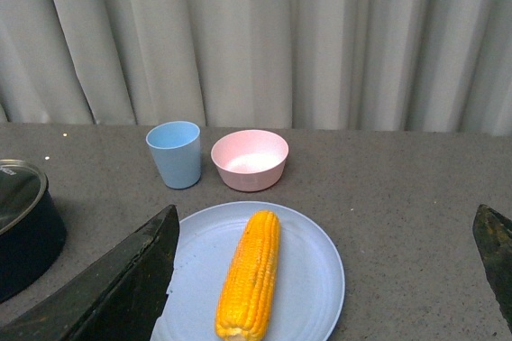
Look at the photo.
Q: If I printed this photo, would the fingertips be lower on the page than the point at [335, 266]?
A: no
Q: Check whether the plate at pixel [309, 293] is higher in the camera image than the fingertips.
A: no
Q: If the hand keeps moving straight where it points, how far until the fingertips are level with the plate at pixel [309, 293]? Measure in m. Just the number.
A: 0.169
